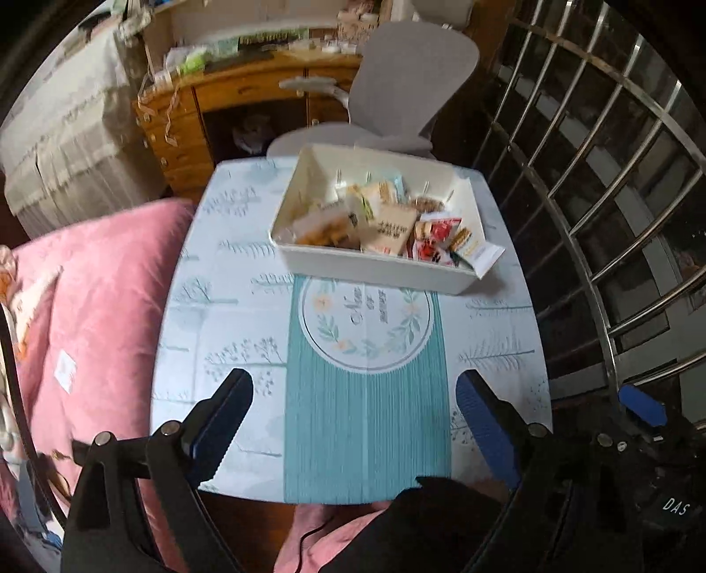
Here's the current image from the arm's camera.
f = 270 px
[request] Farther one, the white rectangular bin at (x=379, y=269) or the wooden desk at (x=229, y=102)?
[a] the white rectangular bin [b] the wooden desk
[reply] [b]
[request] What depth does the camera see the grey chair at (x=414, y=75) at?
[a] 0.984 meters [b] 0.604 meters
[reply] [b]
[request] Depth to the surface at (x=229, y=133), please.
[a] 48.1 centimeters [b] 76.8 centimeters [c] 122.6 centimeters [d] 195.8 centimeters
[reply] [c]
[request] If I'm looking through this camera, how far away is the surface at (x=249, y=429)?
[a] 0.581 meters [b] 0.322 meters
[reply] [b]
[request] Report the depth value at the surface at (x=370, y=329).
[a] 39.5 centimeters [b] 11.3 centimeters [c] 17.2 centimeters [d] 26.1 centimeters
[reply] [a]
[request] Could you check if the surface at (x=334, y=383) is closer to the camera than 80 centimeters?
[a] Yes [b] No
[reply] [a]
